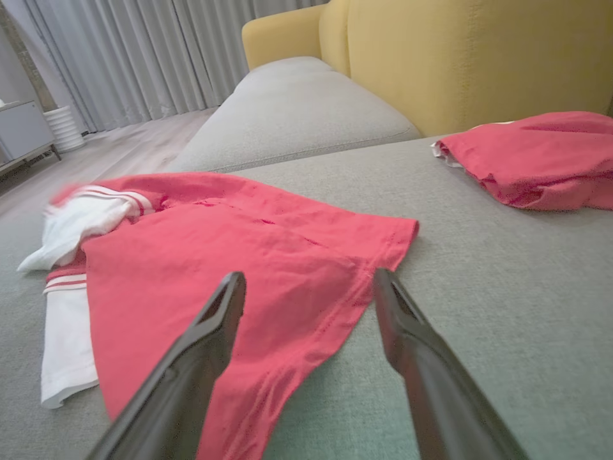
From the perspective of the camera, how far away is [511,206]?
0.841 feet

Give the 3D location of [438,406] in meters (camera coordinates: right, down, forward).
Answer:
(0.026, 0.035, 0.060)

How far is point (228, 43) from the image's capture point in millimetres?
3282

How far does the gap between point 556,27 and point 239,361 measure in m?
0.653

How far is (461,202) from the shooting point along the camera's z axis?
0.274 meters

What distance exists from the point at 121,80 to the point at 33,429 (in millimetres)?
4025

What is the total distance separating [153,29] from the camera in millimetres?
3167

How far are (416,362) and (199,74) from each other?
12.733ft

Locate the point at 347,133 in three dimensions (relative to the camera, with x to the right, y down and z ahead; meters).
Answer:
(0.080, -0.190, 0.637)

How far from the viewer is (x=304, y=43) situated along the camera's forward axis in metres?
2.520

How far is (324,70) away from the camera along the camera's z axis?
147.6 centimetres

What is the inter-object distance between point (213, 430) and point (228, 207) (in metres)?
0.162

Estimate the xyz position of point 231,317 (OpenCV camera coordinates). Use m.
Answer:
(-0.022, 0.026, 0.090)

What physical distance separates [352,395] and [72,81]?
14.222 ft

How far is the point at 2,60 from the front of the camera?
2.587 m

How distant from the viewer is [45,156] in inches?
110.67

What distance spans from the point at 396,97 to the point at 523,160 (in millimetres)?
652

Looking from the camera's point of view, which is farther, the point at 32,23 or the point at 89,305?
the point at 32,23

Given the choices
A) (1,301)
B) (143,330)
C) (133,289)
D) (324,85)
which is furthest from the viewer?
(324,85)

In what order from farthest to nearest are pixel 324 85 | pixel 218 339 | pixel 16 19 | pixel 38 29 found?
pixel 38 29 > pixel 16 19 > pixel 324 85 > pixel 218 339

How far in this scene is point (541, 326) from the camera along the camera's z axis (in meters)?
0.169

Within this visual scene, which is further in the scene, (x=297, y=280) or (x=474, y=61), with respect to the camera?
(x=474, y=61)
